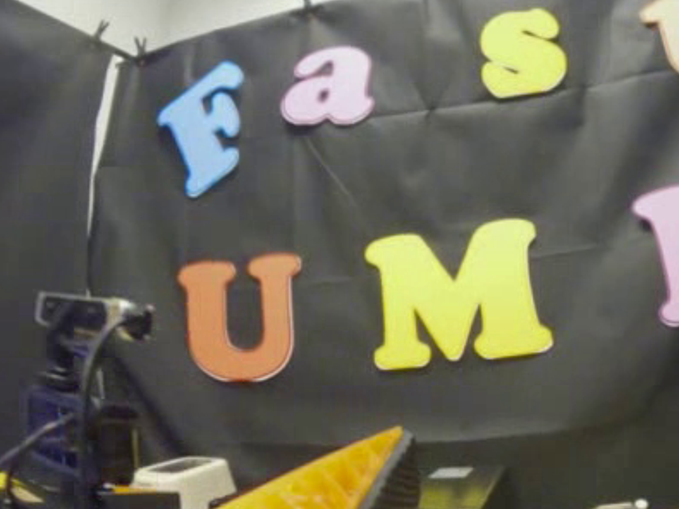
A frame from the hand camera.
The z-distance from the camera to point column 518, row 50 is 119.9 cm.
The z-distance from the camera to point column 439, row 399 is 104.0 cm.
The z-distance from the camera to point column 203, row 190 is 140.6 cm.
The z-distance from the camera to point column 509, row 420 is 96.5 cm.
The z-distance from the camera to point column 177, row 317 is 134.0 cm.
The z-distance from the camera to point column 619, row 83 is 106.5 cm.
